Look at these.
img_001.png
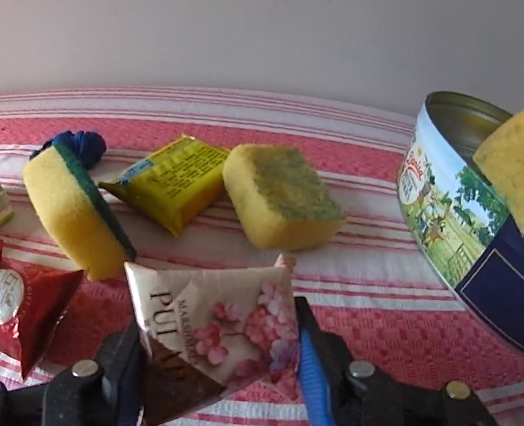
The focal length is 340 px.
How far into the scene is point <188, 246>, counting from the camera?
Depth: 0.175 m.
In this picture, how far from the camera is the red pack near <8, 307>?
The camera is 0.103 m from the red pack near <8, 307>.
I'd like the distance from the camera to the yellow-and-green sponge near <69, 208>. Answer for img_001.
0.118 m, roughly.
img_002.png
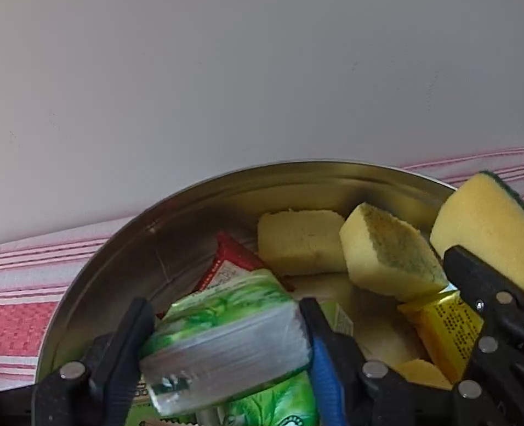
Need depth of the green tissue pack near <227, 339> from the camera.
0.093 m from the camera.
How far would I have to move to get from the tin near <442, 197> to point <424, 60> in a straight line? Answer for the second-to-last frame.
Somewhere around 0.234 m.
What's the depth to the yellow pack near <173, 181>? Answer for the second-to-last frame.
The yellow pack near <173, 181> sits about 0.183 m away.
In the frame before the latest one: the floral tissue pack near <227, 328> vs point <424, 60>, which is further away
Point <424, 60> is deeper.
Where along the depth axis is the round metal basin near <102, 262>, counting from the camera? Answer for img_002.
0.152 m from the camera.
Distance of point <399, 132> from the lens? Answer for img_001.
The camera is 0.321 m from point <399, 132>.
